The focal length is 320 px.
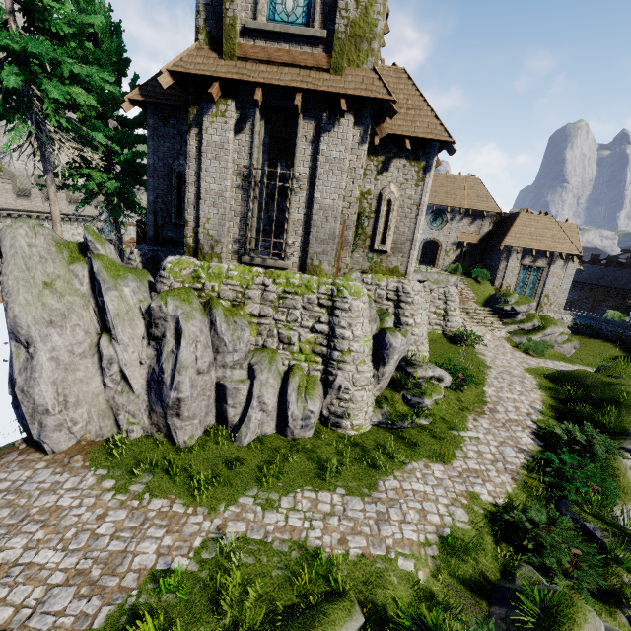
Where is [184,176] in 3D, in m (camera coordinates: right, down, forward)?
(-5.58, -5.92, 13.48)

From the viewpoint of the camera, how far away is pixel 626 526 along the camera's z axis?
28.9ft

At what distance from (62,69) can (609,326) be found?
40258mm

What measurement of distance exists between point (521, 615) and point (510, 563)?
1.03 meters

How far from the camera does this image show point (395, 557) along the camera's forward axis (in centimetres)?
700

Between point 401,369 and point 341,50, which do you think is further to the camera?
point 401,369

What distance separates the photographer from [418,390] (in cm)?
1245

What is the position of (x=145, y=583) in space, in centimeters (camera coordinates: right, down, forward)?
(-320, 504, 594)

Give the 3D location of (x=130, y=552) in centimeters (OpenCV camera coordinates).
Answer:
(-379, 486, 647)

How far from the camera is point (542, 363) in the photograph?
2006 cm

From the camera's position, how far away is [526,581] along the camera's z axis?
21.4 ft

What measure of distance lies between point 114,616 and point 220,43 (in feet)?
47.5

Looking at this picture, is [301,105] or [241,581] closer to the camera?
[241,581]

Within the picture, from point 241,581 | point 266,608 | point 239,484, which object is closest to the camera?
point 266,608

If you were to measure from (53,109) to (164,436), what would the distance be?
11.5 metres

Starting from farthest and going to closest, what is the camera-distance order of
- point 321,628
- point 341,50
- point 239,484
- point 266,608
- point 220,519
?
point 341,50 > point 239,484 > point 220,519 > point 266,608 > point 321,628

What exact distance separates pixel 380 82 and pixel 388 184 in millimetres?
4146

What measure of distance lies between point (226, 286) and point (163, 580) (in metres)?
7.93

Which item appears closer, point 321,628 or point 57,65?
point 321,628

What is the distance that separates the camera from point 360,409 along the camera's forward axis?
11.0 meters

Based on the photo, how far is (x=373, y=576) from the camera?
6609mm

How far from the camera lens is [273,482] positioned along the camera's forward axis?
28.1 feet

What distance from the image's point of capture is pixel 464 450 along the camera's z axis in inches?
428
